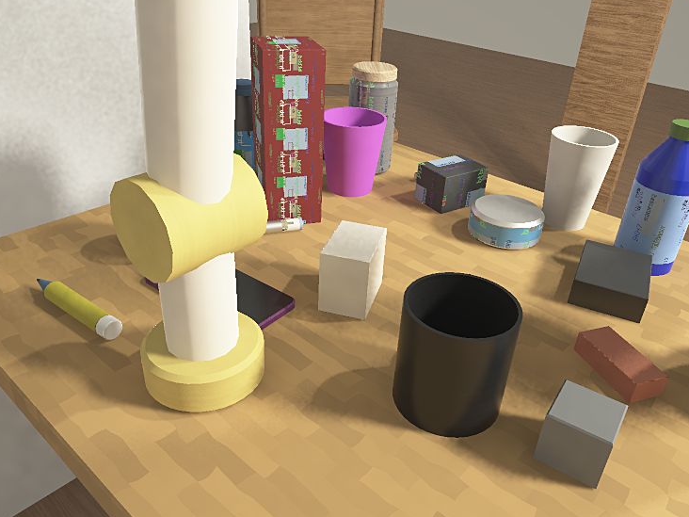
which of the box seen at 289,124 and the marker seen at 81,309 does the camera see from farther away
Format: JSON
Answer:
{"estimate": "box"}
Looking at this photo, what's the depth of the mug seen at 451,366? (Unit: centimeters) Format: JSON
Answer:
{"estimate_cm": 39.1}
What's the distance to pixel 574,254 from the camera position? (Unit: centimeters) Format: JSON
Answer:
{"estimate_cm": 66.5}
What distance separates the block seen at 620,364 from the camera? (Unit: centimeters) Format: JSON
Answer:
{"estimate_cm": 47.0}
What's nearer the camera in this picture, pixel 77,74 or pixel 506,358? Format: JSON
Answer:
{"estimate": "pixel 506,358"}
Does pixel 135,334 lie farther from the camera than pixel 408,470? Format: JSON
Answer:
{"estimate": true}
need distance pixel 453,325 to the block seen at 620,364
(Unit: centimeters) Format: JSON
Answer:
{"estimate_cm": 13.9}
